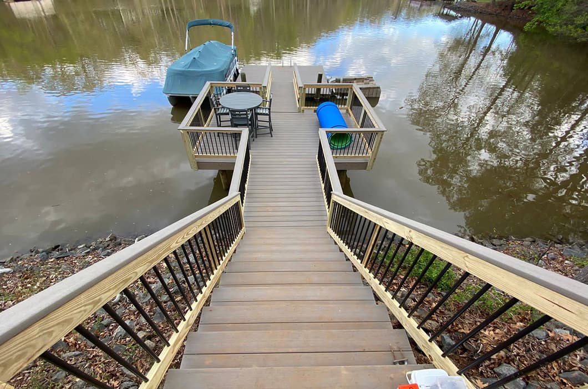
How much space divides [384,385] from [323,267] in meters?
1.65

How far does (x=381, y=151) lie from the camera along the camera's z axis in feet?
27.7

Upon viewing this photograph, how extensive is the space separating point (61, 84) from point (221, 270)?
16.4 meters

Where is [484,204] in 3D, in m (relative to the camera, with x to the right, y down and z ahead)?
(5.35, 0.29, 6.59)

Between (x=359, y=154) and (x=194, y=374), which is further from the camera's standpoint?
(x=359, y=154)

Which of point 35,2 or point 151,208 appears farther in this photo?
point 35,2

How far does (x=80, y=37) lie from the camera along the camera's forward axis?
64.3 ft

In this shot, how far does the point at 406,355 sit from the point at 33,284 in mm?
5891

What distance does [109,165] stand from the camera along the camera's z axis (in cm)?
754

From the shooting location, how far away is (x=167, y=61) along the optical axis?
50.6 ft

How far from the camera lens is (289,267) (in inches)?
121

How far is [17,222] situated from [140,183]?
2735 millimetres

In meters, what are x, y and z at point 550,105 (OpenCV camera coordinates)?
(11.47, -3.99, 10.53)

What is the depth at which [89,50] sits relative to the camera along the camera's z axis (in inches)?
669

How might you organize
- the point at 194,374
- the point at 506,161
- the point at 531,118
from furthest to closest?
the point at 531,118 > the point at 506,161 > the point at 194,374

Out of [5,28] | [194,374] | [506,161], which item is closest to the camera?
[194,374]

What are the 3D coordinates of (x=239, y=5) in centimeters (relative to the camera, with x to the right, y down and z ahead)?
(-822, -2834, 3538)

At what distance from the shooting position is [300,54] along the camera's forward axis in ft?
58.0

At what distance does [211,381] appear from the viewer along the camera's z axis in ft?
4.84

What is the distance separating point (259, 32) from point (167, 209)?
2289 centimetres

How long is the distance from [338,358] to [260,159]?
493 cm

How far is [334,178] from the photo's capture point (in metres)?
3.94

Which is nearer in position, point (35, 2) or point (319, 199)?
point (319, 199)
